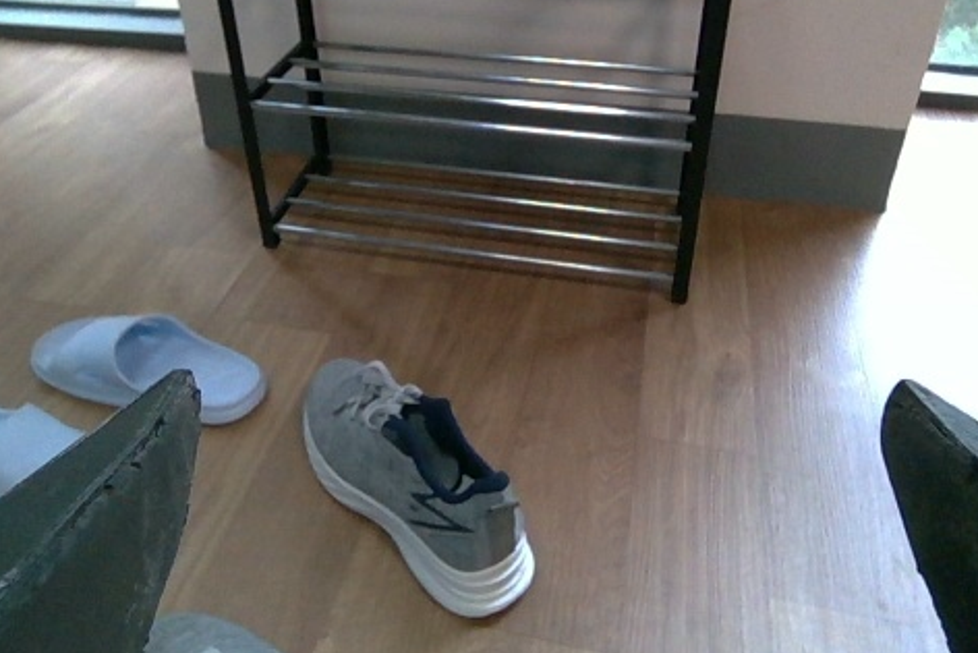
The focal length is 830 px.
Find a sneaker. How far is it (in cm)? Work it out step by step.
Position in the image: (394, 459)
Endpoints: (316, 376), (527, 587)
Size in pixels = √((527 - 316)² + (587 - 376)²) = 298 px
Physical size ≈ 25.1 cm
Depth = focal length · physical size / size in pixels = 830 · 25.1 / 298 = 69.9 cm
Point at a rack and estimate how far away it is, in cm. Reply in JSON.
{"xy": [610, 226], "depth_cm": 105.0}
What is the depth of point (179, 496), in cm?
9.2
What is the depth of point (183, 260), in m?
1.01
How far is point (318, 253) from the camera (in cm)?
101.2
